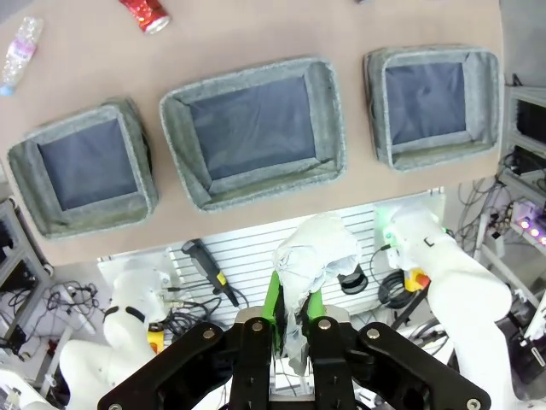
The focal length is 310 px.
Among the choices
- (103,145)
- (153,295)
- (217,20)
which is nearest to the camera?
(217,20)

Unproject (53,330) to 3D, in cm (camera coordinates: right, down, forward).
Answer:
(-178.0, 95.7, 186.7)

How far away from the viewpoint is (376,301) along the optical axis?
1.033m

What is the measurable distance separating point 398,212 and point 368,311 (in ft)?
1.372

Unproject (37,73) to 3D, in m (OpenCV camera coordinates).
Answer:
(-0.479, -0.272, 0.438)

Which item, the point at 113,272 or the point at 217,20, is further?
the point at 113,272

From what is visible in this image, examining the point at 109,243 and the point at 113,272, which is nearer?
the point at 109,243

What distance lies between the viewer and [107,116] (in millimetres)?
500

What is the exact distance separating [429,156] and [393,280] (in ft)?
1.768

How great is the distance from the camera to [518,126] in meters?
1.390

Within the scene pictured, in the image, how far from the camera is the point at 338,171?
550 mm

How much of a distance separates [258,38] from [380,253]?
2.304 feet

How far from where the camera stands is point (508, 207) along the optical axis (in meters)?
1.856

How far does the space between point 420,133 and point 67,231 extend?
770mm

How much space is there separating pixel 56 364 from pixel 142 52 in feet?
6.021

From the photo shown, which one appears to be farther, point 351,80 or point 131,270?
point 131,270

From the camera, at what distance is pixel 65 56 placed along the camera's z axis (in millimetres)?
438

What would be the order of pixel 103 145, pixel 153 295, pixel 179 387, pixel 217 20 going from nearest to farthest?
pixel 179 387 → pixel 217 20 → pixel 103 145 → pixel 153 295

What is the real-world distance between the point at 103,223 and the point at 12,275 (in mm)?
1475

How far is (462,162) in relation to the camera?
64.7 cm

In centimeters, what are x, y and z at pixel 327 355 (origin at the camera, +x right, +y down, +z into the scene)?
(1.7, 4.8, 9.4)

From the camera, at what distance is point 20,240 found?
1.358 metres

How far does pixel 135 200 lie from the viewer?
0.586m
